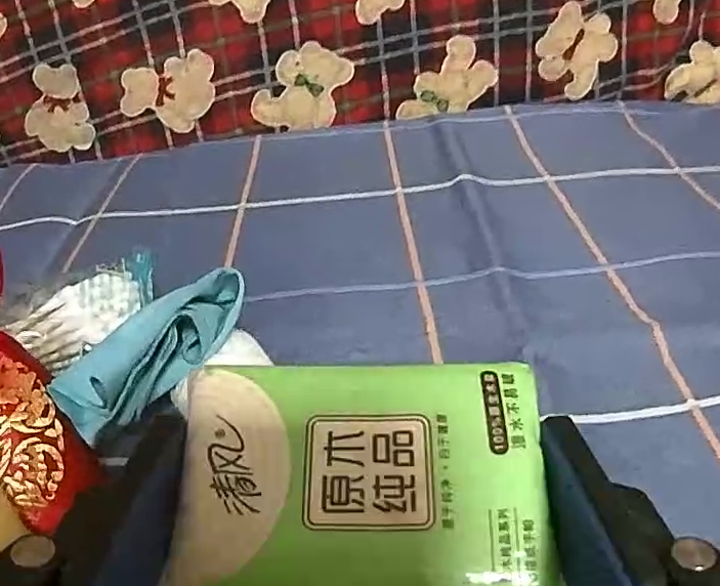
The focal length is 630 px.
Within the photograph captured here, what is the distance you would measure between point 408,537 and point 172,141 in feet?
1.33

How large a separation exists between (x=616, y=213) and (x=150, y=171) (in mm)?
291

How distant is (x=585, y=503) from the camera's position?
3.53 inches

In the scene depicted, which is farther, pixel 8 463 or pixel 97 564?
pixel 8 463

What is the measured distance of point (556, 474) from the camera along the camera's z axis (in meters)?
0.10

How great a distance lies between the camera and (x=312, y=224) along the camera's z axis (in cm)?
32.5

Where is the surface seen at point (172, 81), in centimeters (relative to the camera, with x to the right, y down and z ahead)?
(-13.3, -14.8, 41.4)

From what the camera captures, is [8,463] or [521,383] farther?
[8,463]

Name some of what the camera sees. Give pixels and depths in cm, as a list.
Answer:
- green tissue pack [373, 479]: 10.3 cm
- blue checked sheet [711, 295]: 24.7 cm

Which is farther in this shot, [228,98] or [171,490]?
[228,98]

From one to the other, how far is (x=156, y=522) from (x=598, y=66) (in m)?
0.44

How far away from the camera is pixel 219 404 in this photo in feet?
0.37

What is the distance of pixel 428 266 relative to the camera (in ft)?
0.93

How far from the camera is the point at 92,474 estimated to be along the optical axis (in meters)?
0.18

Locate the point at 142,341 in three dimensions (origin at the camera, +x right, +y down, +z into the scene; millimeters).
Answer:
(-70, 16, 196)

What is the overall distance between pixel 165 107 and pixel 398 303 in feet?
0.87

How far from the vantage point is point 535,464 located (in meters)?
0.10

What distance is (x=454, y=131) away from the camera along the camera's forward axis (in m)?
0.41
